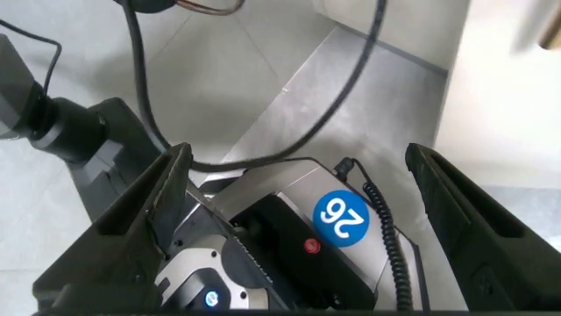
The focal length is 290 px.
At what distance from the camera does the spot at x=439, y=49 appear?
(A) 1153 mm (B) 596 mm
B
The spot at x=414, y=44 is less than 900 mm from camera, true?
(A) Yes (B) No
A
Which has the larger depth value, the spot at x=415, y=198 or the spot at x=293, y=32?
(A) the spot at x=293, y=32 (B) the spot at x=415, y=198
A
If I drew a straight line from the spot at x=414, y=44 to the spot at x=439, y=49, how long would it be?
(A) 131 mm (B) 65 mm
B
